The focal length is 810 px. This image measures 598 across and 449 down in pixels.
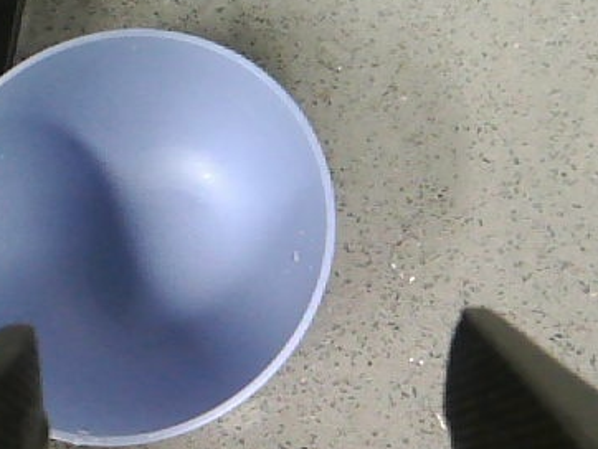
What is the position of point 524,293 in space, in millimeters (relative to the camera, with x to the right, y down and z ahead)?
(91, 27, 339)

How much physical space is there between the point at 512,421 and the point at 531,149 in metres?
0.275

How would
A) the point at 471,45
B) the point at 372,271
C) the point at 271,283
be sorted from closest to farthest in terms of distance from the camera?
1. the point at 271,283
2. the point at 372,271
3. the point at 471,45

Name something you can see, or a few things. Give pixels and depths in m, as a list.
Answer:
- bowl [124,231]: 0.343 m
- table [507,25]: 0.371 m

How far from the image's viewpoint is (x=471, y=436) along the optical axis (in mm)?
111

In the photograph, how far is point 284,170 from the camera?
1.014 ft

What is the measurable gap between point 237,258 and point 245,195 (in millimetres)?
27

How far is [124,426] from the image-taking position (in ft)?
0.871

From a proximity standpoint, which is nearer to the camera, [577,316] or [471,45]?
[577,316]

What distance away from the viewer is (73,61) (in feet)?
0.974

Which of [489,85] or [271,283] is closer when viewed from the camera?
[271,283]

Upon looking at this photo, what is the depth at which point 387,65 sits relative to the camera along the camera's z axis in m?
0.367

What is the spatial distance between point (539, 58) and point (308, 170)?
0.143 meters

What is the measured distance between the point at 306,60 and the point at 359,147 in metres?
0.049

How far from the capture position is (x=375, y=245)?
0.345m

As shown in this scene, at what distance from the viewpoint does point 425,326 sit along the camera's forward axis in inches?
13.23

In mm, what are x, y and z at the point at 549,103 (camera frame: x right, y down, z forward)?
(110, -54, 361)

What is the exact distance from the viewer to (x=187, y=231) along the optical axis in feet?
1.125
